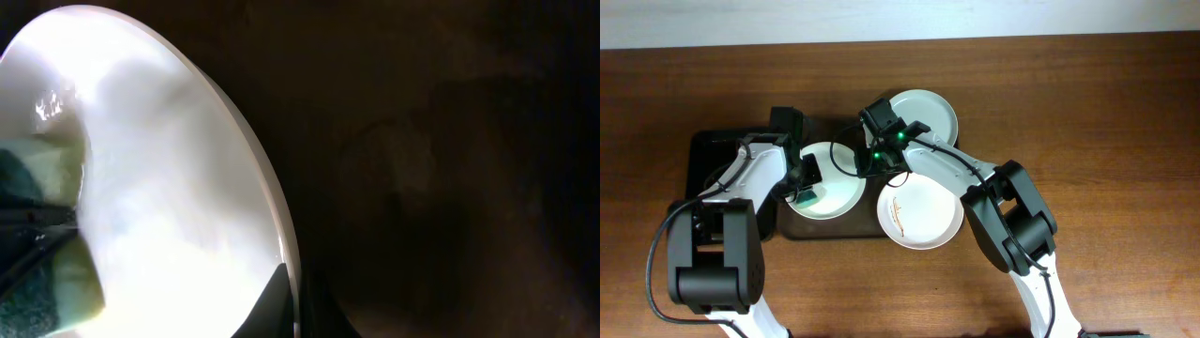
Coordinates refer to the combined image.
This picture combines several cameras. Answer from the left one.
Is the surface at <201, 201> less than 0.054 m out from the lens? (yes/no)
No.
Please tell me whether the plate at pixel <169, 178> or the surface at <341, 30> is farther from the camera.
The plate at pixel <169, 178> is further.
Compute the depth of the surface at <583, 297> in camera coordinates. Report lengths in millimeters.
That's 71 mm.
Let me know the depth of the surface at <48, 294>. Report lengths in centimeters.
14.4 cm.
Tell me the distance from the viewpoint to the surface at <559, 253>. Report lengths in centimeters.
The surface at <559, 253> sits about 7.2 cm away.
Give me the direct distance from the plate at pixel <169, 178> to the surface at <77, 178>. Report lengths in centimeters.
6.1 cm or so.
